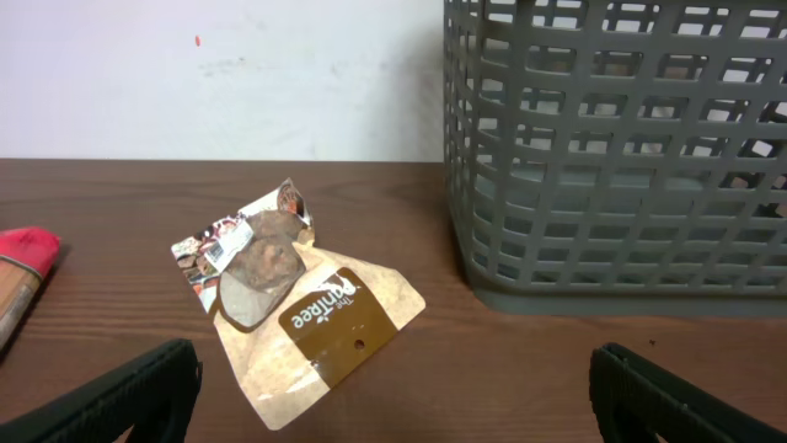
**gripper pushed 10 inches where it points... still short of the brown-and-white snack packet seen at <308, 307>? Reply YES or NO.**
NO.

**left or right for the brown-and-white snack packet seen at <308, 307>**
left

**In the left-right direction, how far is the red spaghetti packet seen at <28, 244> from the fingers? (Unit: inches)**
12.8 inches left or so.

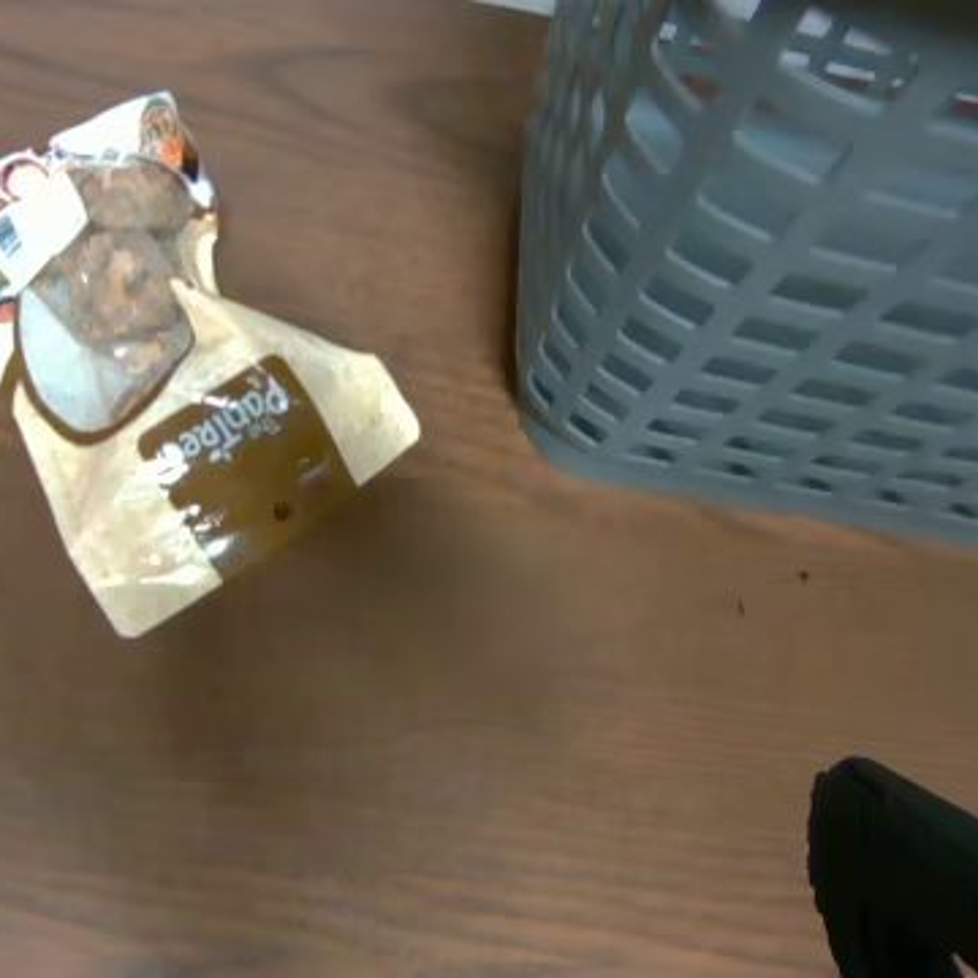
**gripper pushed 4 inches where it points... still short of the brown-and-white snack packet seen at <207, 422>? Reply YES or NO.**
YES.

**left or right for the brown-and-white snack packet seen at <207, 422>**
left

